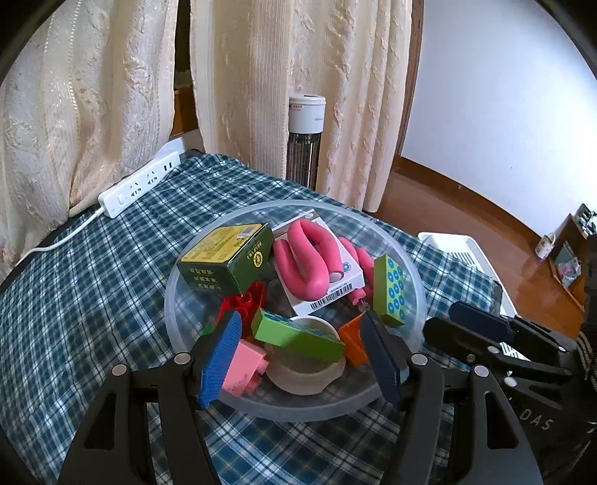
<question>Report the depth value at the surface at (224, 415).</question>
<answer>around 13.1 cm</answer>
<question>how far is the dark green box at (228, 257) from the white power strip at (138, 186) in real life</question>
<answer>around 30.9 cm</answer>
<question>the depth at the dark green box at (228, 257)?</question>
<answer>around 16.1 cm</answer>
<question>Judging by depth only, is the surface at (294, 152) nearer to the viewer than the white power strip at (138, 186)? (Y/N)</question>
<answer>N</answer>
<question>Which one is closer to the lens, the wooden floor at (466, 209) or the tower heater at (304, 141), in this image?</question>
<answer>the tower heater</answer>
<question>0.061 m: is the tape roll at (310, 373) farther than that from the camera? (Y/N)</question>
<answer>Y</answer>
